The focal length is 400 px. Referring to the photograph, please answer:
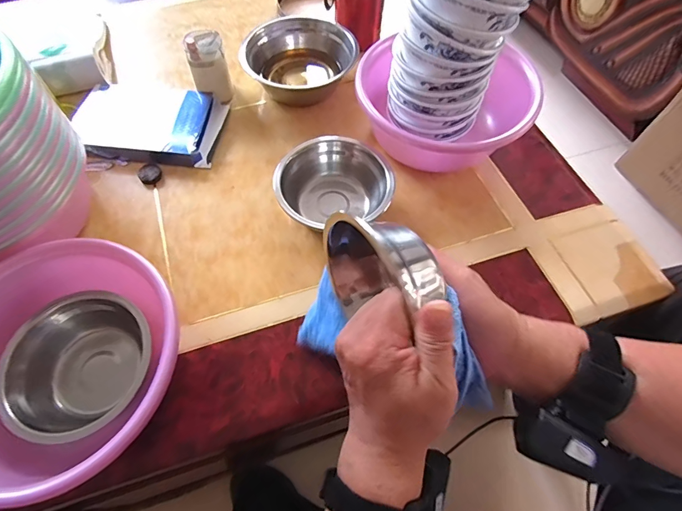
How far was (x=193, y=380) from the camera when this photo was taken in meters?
0.390

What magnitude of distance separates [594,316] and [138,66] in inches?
29.94

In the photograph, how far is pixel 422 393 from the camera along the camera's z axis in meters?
0.241

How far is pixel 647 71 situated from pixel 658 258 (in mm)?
521

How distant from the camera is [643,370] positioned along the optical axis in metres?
0.291

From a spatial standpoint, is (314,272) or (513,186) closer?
(314,272)

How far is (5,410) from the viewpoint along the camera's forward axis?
0.322 meters

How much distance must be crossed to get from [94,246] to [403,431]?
12.69 inches

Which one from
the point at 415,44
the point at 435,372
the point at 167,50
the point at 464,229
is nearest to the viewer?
the point at 435,372

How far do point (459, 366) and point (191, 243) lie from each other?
0.333 metres

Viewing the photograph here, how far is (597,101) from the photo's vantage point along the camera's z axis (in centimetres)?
135.7

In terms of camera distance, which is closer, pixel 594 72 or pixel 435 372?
pixel 435 372

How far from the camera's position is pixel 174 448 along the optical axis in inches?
14.46

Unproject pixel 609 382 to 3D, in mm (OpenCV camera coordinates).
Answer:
(184, 88, 289)

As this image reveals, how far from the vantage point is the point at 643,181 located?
46.27 inches

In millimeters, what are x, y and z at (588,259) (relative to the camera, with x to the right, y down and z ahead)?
(285, 4, 485)

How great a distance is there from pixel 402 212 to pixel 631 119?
1140mm

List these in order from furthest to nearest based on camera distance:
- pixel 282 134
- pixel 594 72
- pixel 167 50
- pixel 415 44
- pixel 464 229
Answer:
pixel 594 72 > pixel 167 50 > pixel 282 134 > pixel 464 229 > pixel 415 44

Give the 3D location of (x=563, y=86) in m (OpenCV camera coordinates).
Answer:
(0.760, -0.584, 1.430)

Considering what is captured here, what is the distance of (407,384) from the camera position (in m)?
0.242

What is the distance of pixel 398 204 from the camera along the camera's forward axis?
50.8 cm

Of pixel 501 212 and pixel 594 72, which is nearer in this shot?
pixel 501 212

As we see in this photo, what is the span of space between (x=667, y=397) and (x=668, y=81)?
119.9cm
